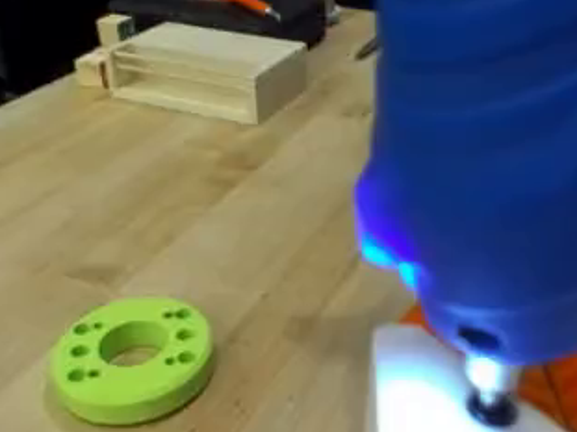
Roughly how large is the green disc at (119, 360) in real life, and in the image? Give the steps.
Physical size: about 8.8 cm
Edges: (51, 360), (212, 360)
Apparent size = 212 - 51 = 161 px
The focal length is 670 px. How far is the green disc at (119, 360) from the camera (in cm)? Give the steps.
Depth = focal length * physical size / apparent size = 670 * 8.8 / 161 = 36.6 cm
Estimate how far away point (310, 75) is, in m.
0.79
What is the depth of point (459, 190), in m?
0.10
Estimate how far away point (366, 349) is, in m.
0.41
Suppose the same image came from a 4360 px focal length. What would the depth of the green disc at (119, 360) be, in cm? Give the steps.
Depth = focal length * physical size / apparent size = 4360 * 8.8 / 161 = 238.3 cm
